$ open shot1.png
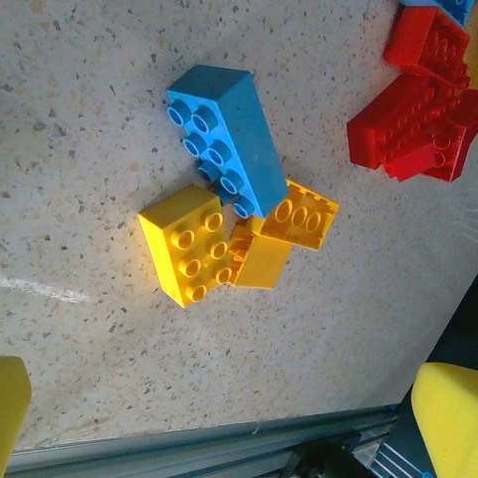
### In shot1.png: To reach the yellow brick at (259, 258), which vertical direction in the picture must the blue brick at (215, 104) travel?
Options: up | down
down

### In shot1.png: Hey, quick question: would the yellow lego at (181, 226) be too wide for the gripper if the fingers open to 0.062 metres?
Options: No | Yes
No

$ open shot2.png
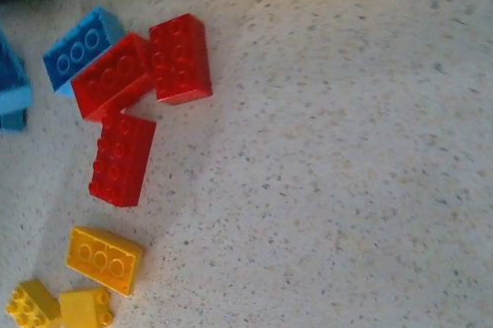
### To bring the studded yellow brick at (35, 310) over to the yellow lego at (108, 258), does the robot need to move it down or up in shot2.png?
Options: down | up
up

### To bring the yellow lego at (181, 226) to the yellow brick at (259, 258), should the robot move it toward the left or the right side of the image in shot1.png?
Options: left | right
right

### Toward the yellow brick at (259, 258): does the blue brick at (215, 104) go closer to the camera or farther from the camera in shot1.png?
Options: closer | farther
farther

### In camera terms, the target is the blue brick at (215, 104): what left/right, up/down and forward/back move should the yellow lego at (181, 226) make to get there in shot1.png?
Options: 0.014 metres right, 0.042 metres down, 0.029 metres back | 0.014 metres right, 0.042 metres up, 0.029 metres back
0.014 metres right, 0.042 metres up, 0.029 metres back

